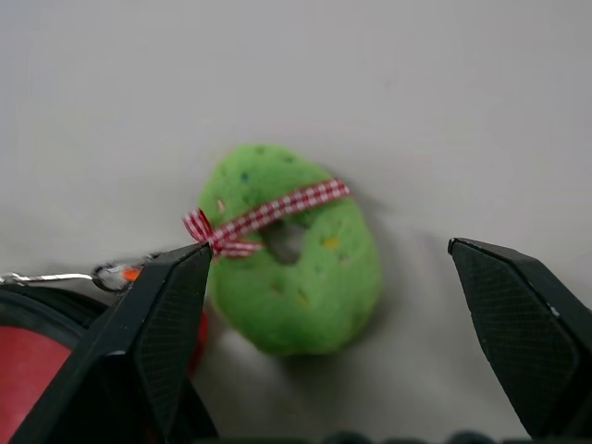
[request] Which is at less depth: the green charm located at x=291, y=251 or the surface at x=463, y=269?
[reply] surface at x=463, y=269
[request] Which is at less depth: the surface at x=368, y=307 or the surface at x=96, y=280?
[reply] surface at x=368, y=307
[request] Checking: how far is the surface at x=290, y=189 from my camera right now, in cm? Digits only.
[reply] 11.0
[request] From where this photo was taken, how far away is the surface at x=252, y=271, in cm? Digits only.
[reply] 11.0
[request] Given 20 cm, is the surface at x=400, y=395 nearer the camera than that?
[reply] Yes.
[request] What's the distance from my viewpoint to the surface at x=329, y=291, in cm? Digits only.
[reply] 10.4
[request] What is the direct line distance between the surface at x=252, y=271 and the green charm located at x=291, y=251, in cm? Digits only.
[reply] 1.5
